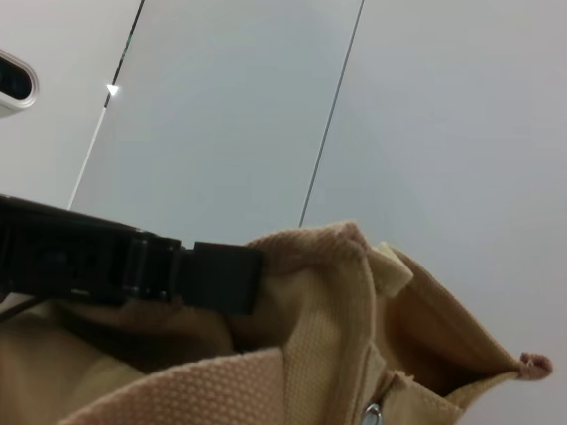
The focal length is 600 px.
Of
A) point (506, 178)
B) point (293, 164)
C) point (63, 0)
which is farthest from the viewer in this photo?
point (63, 0)

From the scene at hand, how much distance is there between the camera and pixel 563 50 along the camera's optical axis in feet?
1.931

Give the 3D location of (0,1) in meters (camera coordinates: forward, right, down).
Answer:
(0.793, -0.368, -0.275)

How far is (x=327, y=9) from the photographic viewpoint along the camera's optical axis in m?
0.766

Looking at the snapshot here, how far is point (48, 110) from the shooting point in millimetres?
861

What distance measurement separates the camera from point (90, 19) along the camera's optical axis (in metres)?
0.899

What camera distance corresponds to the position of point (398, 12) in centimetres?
70.7

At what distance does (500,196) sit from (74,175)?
61.6 centimetres

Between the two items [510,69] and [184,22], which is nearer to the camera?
[510,69]

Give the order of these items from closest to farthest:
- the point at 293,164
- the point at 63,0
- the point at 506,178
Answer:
the point at 506,178 → the point at 293,164 → the point at 63,0

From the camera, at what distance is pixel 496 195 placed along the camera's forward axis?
1.890 feet

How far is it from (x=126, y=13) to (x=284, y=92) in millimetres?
349

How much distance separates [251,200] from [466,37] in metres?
0.302

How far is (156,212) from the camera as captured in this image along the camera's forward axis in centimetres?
80.7

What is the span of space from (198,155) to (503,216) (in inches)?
15.90

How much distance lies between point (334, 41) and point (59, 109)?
412 mm

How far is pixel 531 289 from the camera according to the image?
533mm

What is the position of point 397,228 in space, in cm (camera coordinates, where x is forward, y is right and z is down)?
(61.6, 11.8, 1.6)

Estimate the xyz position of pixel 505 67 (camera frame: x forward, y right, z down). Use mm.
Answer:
(614, 224, -146)

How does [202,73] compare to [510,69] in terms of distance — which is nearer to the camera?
[510,69]

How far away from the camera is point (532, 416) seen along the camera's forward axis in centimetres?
50.1

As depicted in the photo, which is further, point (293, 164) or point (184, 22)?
point (184, 22)

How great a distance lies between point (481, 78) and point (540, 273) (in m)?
0.214
